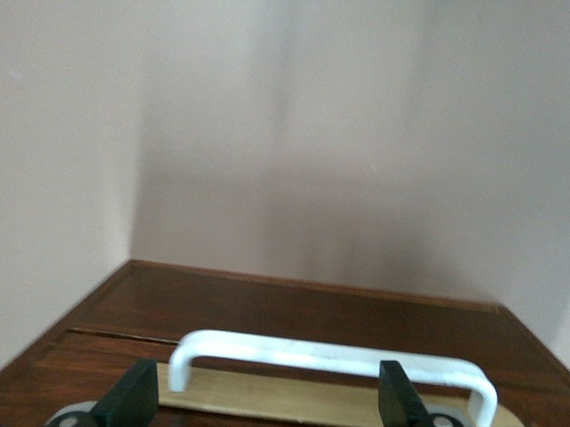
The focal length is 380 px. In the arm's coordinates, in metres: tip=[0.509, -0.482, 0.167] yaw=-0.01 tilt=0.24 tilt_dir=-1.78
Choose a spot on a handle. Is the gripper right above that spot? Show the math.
Handle: pixel (223, 344)
Going straight down, the gripper lands at: (272, 354)
Gap right in the image ≈ -0.024 m
Gap up in the image ≈ 0.005 m
Image right, in the arm's axes = (cos(yaw), sin(yaw)) = (cos(-0.01), sin(-0.01)) = (1.000, -0.010)
Image up, in the arm's axes = (-sin(yaw), cos(yaw)) = (0.010, 1.000)
Move = gap right × image right + gap up × image up = -0.024 × (1.000, -0.010) + 0.005 × (0.010, 1.000) = (-0.024, 0.005) m
New position = tip + move = (0.509, -0.482) + (-0.024, 0.005) = (0.485, -0.477) m
Length of the move = √((-0.024)² + 0.005²) = 0.025 m
Lined up (within 0.02 m)? 0.025 ≥ 0.02, so no
